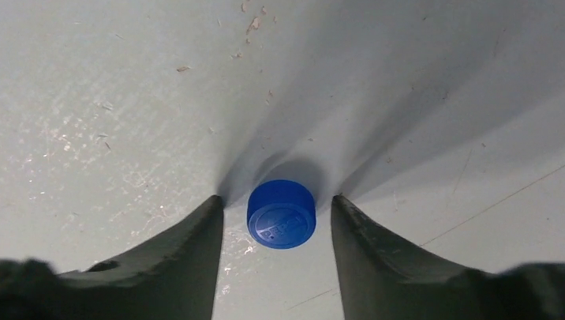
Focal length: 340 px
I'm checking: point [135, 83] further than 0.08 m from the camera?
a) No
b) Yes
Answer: b
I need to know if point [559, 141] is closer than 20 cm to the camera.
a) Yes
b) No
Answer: a
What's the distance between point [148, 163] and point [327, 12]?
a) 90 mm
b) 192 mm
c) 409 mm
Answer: a
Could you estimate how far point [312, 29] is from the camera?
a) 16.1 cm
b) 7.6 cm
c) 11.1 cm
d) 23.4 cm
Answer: c
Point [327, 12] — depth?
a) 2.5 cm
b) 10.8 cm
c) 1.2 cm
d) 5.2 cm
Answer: b
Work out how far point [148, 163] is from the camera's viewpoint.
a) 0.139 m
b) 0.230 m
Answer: a
